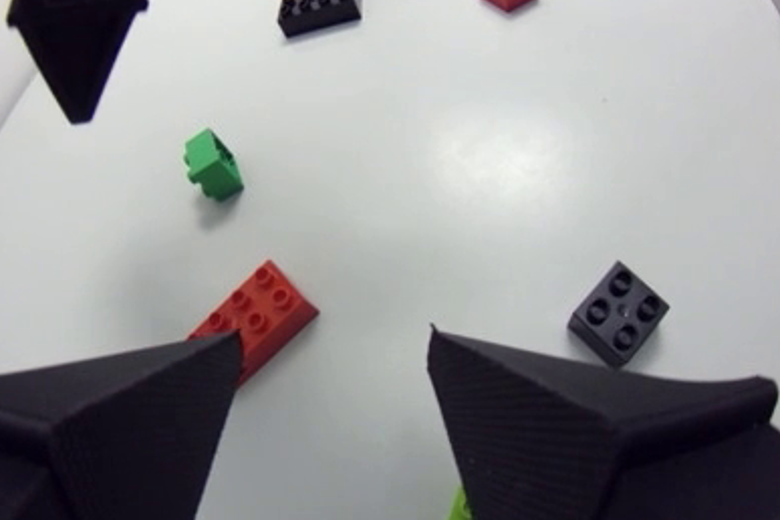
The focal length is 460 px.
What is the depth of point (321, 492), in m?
0.178
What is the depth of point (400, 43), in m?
0.296
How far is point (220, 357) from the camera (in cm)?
10.4
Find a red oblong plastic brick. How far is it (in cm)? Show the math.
Location: (265, 309)
Endpoints: (228, 297), (280, 348)
Apparent span = sqrt((280 - 228)^2 + (348 - 297)^2) = 73 px
Real span ≈ 3.5 cm
Distance from the camera = focal length * real span / apparent span = 460 * 3.5 / 73 = 22.1 cm
